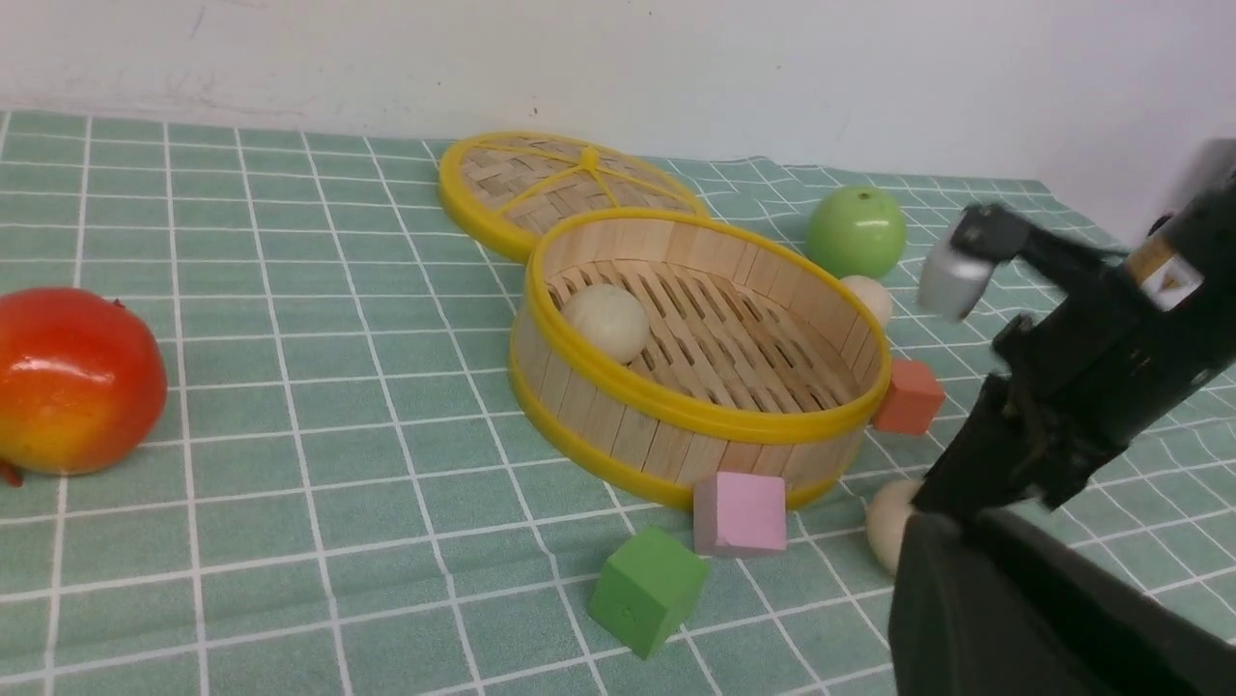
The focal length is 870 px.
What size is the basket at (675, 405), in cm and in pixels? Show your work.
Real span ≈ 19.4 cm
Edge pixels: (525, 296), (863, 431)
Apparent span = √((863 - 525)² + (431 - 296)²) = 364 px
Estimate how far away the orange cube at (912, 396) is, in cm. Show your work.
Real span ≈ 4.8 cm
Edge pixels: (899, 433), (924, 364)
Apparent span = √((924 - 899)² + (433 - 364)²) = 73 px
Distance from the camera = focal length · real span / apparent span = 870 · 4.8 / 73 = 57.2 cm
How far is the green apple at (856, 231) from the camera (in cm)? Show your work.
Real span ≈ 8.0 cm
Edge pixels: (805, 229), (906, 234)
Apparent span = √((906 - 805)² + (234 - 229)²) = 101 px
Distance from the camera = focal length · real span / apparent span = 870 · 8.0 / 101 = 68.9 cm
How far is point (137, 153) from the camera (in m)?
0.598
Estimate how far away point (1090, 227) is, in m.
1.021
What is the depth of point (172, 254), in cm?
51.4
